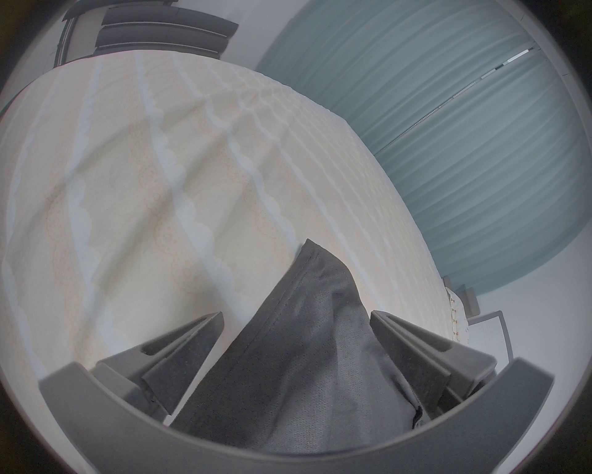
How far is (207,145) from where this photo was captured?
0.425ft

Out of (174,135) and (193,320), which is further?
(174,135)

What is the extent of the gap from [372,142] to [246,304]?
1.415 meters

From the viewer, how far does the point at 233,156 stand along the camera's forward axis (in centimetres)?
14.6

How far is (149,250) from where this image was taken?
2.93 inches

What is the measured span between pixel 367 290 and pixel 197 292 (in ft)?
0.637

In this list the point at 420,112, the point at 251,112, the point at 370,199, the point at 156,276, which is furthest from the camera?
the point at 420,112

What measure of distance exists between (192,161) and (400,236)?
20.17 inches

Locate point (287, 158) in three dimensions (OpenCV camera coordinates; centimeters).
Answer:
(-1.0, -10.7, 20.8)

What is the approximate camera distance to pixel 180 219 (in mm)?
93

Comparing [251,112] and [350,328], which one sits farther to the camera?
[251,112]

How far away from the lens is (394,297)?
240 mm

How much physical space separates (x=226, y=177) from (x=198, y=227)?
5.6cm

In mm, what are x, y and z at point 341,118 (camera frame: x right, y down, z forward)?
(297, -753, 857)

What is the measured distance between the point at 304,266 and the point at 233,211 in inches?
3.04

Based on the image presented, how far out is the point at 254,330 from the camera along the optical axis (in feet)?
0.308

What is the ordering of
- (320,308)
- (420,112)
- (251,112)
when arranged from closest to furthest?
(320,308)
(251,112)
(420,112)

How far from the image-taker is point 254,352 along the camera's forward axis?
85 mm

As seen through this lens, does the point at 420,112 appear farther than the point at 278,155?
Yes

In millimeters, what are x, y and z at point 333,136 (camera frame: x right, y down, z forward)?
(120, -310, 441)

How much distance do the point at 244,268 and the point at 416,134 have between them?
1.431 meters

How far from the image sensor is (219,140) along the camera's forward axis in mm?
141

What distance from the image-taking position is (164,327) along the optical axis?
64mm
